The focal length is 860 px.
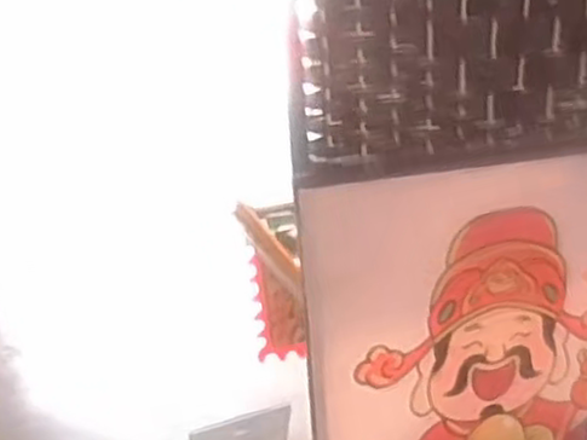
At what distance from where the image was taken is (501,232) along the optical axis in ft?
3.252

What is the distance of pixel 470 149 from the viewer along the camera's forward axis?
0.927 metres

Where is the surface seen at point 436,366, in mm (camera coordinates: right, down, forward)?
(178, 186, 1080)

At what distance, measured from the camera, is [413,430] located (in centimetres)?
112.7

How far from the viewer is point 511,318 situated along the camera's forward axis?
106.7 cm

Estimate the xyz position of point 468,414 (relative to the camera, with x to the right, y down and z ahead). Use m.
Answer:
(0.234, 0.264, 1.141)

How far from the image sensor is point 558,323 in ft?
3.588

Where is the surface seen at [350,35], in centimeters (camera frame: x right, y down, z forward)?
(5.8, -17.3, 85.1)

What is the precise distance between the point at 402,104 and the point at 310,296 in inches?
9.45

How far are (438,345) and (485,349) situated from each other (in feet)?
0.237

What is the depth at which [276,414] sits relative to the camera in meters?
1.109

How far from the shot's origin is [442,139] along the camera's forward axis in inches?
36.10

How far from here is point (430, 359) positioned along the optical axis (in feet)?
3.521

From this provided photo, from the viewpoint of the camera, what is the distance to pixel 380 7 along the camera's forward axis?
840 millimetres
